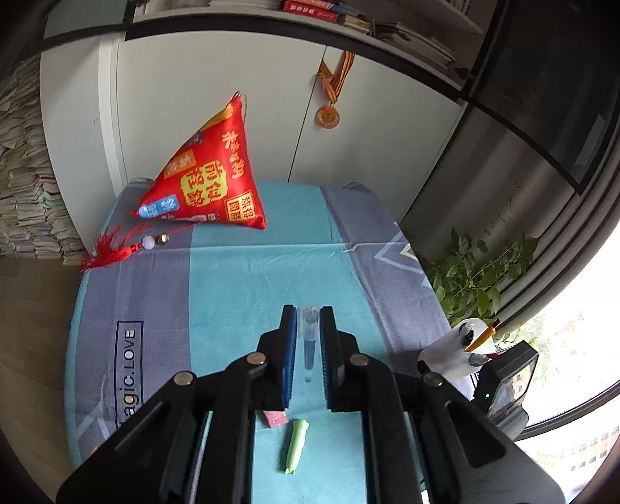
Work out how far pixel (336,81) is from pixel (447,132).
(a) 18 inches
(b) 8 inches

(a) 18 inches

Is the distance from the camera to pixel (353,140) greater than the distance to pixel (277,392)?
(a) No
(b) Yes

(b) Yes

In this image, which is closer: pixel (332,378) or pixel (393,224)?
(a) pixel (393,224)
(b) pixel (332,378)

(b) pixel (332,378)

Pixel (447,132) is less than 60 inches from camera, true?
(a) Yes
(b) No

(a) Yes

